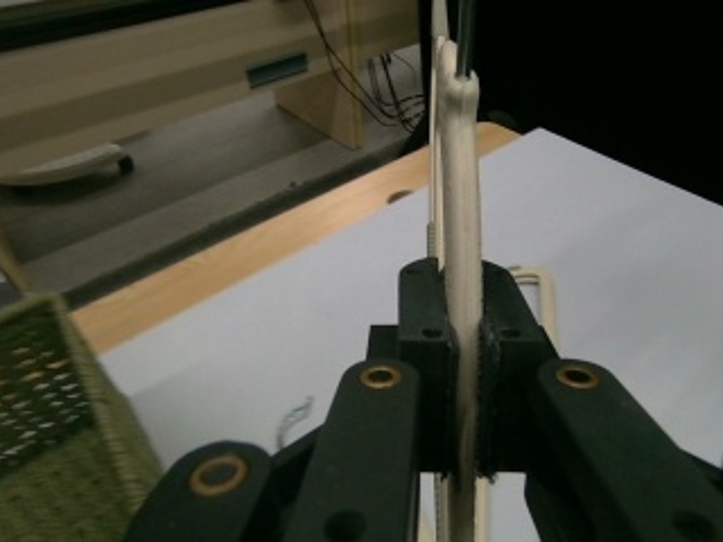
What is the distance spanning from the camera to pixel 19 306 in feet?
1.054

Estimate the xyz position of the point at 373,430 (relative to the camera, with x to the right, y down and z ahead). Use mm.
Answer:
(2, 20, 60)

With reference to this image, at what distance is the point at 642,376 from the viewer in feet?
1.263

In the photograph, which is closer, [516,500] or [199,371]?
[516,500]

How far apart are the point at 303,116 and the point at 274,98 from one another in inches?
8.82

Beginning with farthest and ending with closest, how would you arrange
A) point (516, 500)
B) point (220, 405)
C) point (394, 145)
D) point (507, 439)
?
1. point (394, 145)
2. point (220, 405)
3. point (516, 500)
4. point (507, 439)

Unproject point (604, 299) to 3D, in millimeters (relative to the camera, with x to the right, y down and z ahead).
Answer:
(232, 27, 449)

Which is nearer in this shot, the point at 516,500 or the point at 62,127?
the point at 516,500

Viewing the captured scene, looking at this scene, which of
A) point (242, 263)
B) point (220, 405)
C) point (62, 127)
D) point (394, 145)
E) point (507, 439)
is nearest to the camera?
point (507, 439)

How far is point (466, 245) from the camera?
85mm

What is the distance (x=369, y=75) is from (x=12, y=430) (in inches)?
73.64

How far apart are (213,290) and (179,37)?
3.585 ft

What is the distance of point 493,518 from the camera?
0.317 meters

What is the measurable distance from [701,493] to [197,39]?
5.107 feet

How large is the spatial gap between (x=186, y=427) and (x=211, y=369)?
0.054 metres

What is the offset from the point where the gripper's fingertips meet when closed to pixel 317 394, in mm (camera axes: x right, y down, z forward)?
(-53, 92, 286)

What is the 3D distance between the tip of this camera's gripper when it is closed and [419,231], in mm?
437

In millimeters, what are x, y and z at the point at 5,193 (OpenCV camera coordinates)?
(-1248, -275, 1823)

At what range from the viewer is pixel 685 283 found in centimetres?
45.5

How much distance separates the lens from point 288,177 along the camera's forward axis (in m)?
1.795

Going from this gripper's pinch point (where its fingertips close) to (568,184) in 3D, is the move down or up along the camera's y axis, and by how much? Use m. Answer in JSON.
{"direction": "up", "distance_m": 0.116}

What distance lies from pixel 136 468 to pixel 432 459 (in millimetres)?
226

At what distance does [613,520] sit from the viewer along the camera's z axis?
4.7 cm

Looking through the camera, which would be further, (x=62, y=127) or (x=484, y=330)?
(x=62, y=127)

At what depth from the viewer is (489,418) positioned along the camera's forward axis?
7.8 centimetres

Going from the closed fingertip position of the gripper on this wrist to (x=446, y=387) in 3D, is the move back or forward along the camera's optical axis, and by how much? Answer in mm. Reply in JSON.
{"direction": "back", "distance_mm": 35}

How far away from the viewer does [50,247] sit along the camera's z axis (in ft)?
5.182
